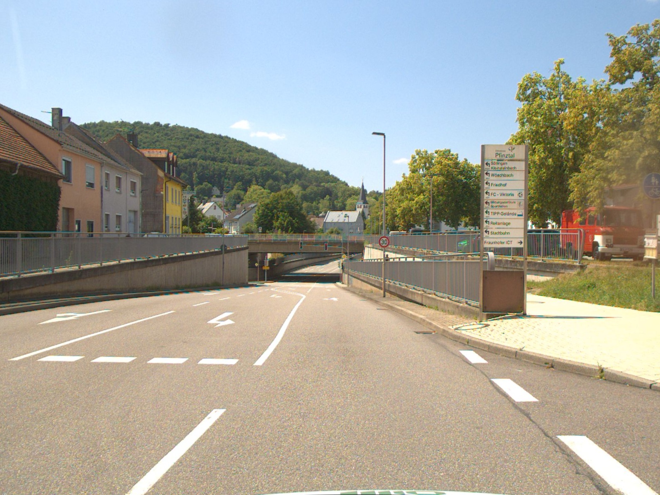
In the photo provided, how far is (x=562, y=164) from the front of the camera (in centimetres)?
3407

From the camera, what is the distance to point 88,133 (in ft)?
202

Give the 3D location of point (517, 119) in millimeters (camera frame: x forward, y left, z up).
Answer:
(32635, -9279, 6034)

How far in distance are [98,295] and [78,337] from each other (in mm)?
14366

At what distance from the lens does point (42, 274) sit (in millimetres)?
22294

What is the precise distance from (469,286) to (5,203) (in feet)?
81.6

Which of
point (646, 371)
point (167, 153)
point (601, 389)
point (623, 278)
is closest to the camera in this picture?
point (601, 389)

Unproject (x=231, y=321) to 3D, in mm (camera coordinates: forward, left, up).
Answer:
(16437, 2412, -1737)

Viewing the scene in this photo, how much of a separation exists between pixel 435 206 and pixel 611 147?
26808 mm

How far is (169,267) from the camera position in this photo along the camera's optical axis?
39821 millimetres

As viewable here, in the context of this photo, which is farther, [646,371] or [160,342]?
[160,342]

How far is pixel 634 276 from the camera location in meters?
20.6

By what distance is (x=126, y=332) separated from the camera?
538 inches

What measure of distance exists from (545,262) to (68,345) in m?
20.4

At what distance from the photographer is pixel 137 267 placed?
32586 millimetres

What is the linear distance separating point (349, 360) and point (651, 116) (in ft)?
56.9

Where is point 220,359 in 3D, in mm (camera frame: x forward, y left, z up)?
(10029, 1633, -1594)

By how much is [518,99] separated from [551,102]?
2838 mm

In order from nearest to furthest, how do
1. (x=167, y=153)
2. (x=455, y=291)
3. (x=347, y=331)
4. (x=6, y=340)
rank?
(x=6, y=340) < (x=347, y=331) < (x=455, y=291) < (x=167, y=153)

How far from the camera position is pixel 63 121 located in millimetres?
57324

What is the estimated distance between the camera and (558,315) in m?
14.1

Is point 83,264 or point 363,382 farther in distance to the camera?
point 83,264

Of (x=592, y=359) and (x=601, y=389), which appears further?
(x=592, y=359)
